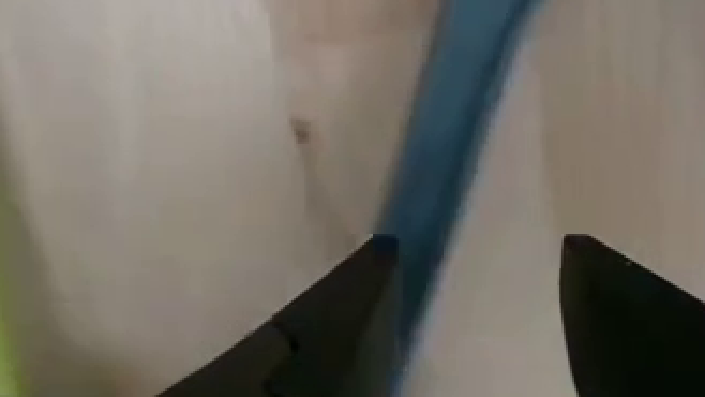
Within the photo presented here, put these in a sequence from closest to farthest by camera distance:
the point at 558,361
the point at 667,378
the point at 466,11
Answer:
the point at 667,378 < the point at 466,11 < the point at 558,361

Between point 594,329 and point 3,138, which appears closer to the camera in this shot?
point 594,329

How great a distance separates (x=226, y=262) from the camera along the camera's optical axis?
0.139m

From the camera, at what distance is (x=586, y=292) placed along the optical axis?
8.8 cm

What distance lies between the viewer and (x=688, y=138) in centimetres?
13.3

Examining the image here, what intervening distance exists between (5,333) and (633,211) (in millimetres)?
128

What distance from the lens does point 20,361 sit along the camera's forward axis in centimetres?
14.5

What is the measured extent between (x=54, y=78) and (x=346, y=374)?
0.302ft

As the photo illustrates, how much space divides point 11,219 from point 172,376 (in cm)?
4.4

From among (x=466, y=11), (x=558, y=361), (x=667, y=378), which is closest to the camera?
(x=667, y=378)

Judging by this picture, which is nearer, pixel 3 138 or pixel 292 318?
pixel 292 318

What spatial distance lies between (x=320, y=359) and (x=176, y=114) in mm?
77

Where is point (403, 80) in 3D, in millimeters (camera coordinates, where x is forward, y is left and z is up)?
(131, -10, 23)

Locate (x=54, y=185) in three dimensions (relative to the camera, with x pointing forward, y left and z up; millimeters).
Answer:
(138, 57, 3)

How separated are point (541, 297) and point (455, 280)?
1.9 cm

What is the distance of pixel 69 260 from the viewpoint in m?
0.141

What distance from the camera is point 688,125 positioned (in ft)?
0.433

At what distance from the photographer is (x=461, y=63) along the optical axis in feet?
0.415

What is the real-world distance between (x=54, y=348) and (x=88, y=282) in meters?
0.016

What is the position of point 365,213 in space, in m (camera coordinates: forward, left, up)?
(0.135, -0.003, -0.003)

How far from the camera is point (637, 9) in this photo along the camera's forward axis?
0.416ft

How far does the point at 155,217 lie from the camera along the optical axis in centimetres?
13.9

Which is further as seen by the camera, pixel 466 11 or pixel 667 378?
pixel 466 11
